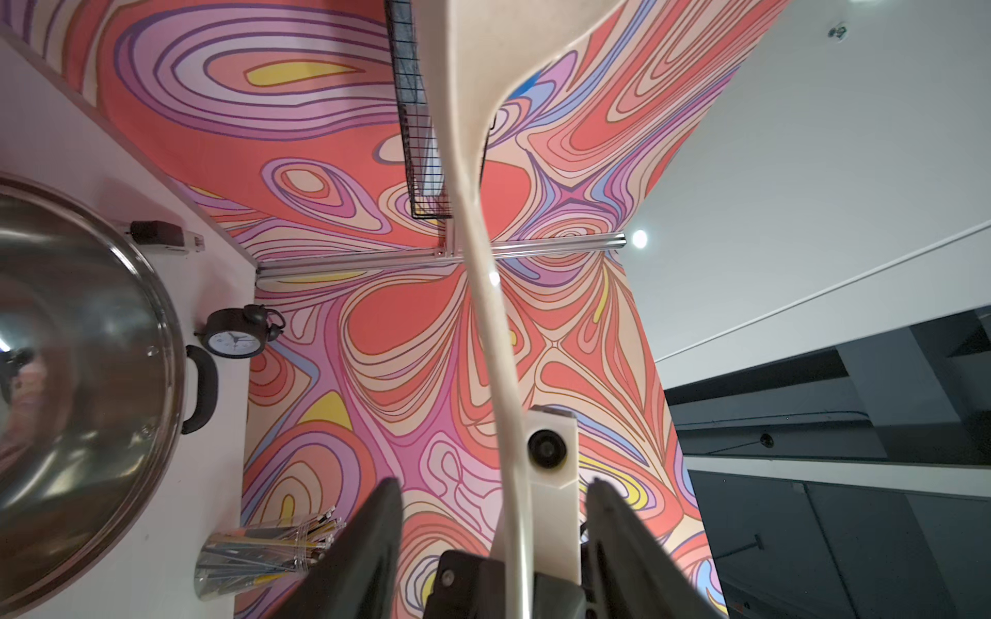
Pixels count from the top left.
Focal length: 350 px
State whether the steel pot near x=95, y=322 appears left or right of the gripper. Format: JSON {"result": "left"}
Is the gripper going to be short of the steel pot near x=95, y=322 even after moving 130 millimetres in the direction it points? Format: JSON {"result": true}
